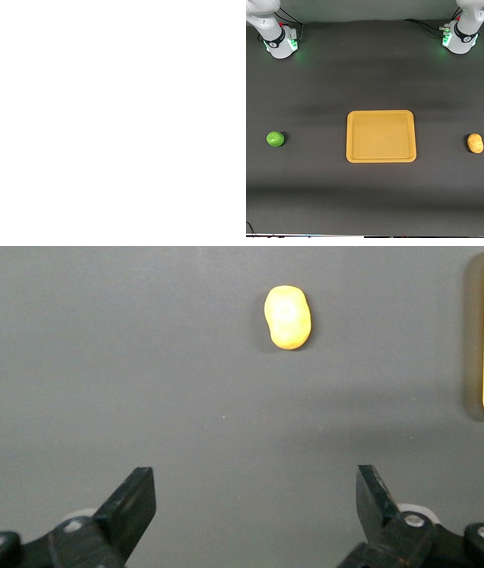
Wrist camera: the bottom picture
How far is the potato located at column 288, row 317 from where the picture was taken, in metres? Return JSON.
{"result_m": 0.483}
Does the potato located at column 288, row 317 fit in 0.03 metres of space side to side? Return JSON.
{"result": false}
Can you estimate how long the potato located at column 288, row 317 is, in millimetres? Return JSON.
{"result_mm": 92}
